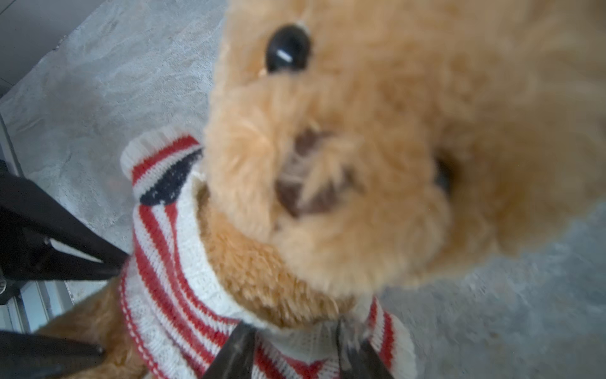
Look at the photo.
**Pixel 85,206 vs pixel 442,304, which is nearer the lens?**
pixel 442,304

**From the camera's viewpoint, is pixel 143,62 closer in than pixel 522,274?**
no

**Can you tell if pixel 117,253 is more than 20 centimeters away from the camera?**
no

